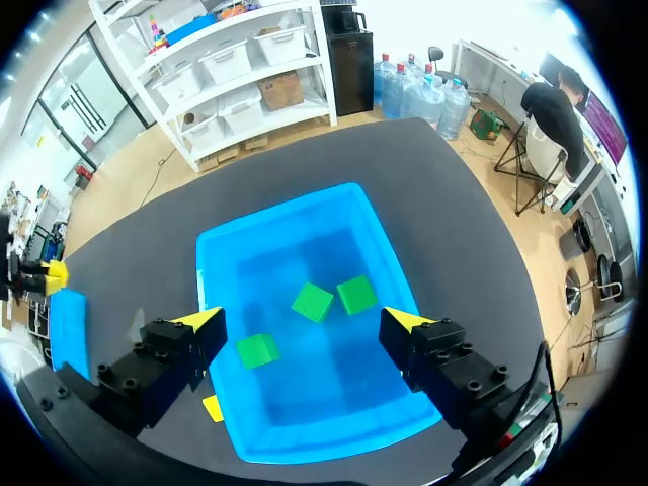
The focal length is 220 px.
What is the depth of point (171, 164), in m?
1.598
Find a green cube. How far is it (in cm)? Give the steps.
Pixel: (314, 301)
Endpoints: (306, 316), (320, 289)
Apparent size = sqrt((320 - 306)**2 + (316 - 289)**2) = 30 px
Physical size ~ 2.8 cm
Distance from the camera = focal length * physical size / apparent size = 220 * 2.8 / 30 = 20.5 cm
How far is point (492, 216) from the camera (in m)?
0.227
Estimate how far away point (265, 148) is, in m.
1.424
